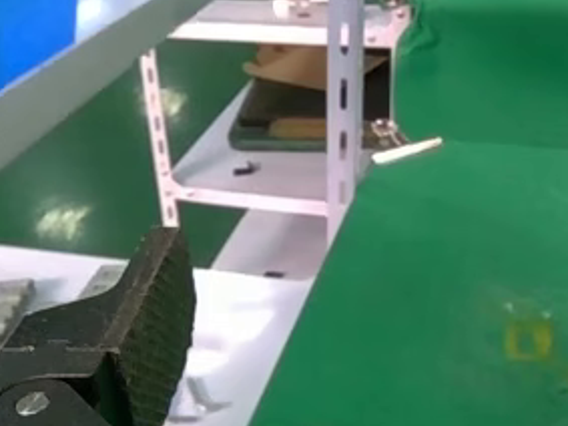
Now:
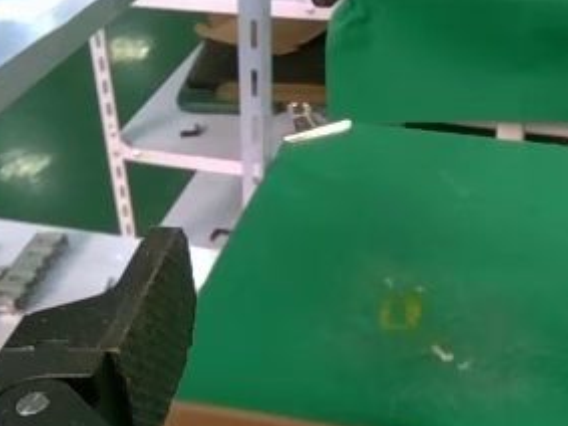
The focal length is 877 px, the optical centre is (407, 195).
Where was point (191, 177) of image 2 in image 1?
[242, 218]
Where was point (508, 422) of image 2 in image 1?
out of view
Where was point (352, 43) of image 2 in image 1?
[419, 68]
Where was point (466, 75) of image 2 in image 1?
[540, 99]
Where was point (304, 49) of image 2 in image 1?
hidden
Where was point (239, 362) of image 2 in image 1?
[352, 399]
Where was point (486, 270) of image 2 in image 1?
out of view
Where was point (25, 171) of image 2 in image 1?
[70, 217]
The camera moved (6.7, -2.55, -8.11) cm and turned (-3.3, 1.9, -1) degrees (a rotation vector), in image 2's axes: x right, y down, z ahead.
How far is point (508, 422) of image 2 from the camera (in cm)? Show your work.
Match in image 1: out of view, so can't triangulate
Estimated depth ≈ 59.4 cm
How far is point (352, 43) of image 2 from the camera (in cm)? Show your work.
Match in image 1: (419, 68)
Lens distortion: small
Corrected for the turn = (419, 68) rotated by (3.3, -1.9, 1) degrees = (393, 16)
Disparity in x = 393 - 352 = 41 px
Pixels from centre = 393 - 407 = -14 px
Depth = (focal length × move right - pixels from centre × move ahead) / disparity = (877 × 6.7 - (-14) × (-8.11)) / 41 = (5875.9 - 113.54) / 41 = 5762.36 / 41 = 140.5 cm
